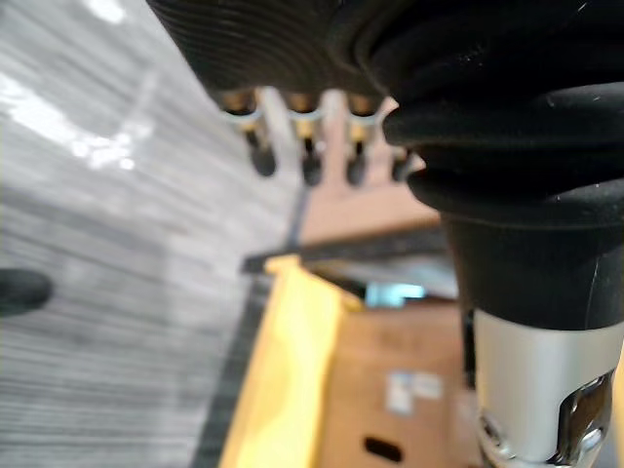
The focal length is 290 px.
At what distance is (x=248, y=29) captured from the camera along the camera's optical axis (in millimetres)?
73

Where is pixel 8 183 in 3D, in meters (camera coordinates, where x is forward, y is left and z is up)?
(0.446, 0.482, 0.091)

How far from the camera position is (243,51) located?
78 millimetres

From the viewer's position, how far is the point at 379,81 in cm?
6.8

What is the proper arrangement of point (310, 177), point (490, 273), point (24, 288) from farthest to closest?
point (24, 288) > point (310, 177) > point (490, 273)

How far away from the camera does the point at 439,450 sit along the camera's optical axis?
1.374 feet

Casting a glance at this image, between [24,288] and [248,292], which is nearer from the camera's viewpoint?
[24,288]

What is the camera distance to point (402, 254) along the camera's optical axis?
42.9 centimetres

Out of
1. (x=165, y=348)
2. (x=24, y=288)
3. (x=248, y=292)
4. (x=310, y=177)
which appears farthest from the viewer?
(x=248, y=292)

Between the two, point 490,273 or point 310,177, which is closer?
point 490,273

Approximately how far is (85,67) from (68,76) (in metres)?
0.037

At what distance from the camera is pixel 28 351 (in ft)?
1.453

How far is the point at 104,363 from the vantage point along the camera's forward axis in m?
0.510

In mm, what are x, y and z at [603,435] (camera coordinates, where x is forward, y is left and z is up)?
(81, -78, -54)

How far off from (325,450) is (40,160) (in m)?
0.691

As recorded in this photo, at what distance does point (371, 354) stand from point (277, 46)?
21.52 inches

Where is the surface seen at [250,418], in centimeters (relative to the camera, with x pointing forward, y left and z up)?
(47.4, 11.6, -28.2)

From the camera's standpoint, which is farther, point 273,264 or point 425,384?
point 273,264

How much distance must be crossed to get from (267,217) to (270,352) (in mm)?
386

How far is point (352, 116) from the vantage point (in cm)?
12.2

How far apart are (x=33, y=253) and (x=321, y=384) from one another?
1.752ft

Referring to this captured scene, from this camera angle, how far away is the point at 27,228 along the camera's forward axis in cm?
45.7

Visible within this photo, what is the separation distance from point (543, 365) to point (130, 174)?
67.9 centimetres
